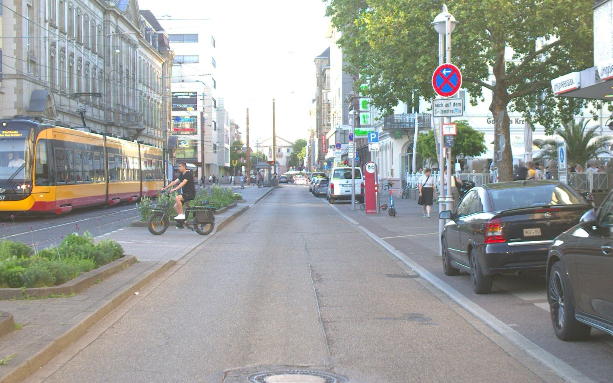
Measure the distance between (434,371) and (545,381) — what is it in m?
0.89

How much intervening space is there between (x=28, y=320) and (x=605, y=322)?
17.9 ft

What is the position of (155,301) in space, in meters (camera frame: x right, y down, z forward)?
(-1.81, 1.38, 13.30)

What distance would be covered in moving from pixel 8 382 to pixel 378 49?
116 ft

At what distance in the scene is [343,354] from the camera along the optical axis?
31.2 ft

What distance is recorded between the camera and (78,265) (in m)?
14.4

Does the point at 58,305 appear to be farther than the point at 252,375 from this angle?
Yes

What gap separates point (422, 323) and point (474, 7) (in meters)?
25.1

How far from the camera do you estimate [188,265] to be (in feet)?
61.6

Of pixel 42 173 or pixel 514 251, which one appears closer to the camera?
pixel 514 251

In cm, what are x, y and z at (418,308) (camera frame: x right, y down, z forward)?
(135, 142, 1295)

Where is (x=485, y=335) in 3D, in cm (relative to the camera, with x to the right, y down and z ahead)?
(178, 145, 1077)

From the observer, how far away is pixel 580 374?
333 inches

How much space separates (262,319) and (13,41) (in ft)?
197

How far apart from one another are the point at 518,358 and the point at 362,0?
110 feet

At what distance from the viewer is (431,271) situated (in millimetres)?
17782

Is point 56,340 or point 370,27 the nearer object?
point 56,340

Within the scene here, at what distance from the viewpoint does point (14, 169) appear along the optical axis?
36.6 metres

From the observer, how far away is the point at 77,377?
838cm

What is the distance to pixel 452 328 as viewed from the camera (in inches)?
446

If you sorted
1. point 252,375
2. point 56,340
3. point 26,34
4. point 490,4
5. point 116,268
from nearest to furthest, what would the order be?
1. point 252,375
2. point 56,340
3. point 116,268
4. point 490,4
5. point 26,34

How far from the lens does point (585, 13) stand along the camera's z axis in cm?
3809

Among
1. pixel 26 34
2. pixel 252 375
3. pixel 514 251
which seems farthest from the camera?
pixel 26 34
